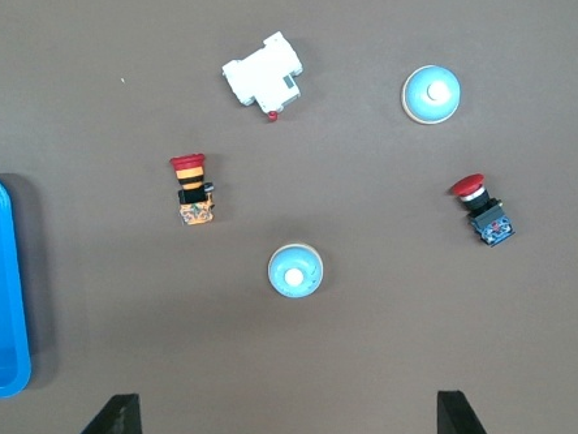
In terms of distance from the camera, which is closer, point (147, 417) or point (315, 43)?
point (315, 43)

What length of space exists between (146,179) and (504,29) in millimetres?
441

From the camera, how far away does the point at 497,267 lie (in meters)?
0.578

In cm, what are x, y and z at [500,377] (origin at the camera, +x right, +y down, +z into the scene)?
(25.7, 19.5, 59.4)

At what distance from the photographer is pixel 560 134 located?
0.555m

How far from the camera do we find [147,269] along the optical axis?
1.999 feet

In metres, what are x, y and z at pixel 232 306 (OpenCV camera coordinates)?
(-0.067, 0.107, 0.608)

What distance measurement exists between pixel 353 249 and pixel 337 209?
5.1cm

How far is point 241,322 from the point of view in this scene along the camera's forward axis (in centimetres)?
60.9

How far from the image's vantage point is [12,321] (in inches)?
23.38

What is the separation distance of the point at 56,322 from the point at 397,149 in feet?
1.500

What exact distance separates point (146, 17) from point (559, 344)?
24.20 inches

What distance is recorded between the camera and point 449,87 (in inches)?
20.65

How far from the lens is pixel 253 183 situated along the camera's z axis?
0.589 metres

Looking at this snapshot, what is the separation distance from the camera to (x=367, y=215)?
1.914ft

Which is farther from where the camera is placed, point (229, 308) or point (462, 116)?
point (229, 308)

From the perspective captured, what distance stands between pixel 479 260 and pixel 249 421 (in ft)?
1.123

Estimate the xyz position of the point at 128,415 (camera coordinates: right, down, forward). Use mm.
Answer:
(-45, 55, 143)

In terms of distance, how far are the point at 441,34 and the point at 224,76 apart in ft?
0.816

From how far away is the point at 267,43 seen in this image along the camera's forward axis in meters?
0.535

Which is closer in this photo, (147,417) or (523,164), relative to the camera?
(523,164)
